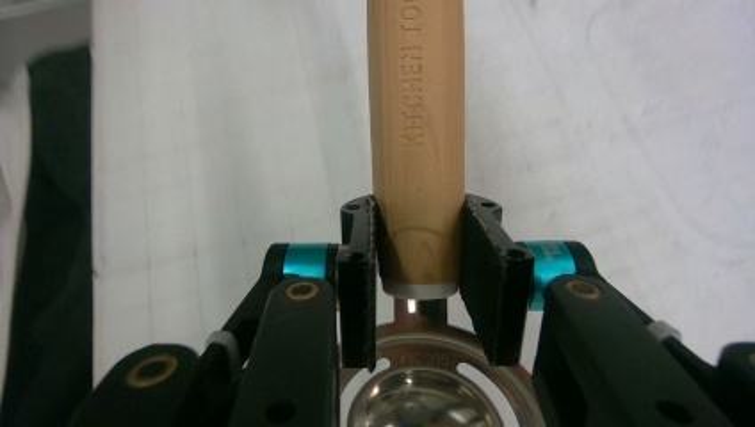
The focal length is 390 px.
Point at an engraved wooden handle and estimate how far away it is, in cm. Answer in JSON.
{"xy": [415, 27], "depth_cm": 8.9}
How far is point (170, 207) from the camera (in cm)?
19.6
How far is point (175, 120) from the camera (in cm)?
21.3
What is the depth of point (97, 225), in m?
0.20
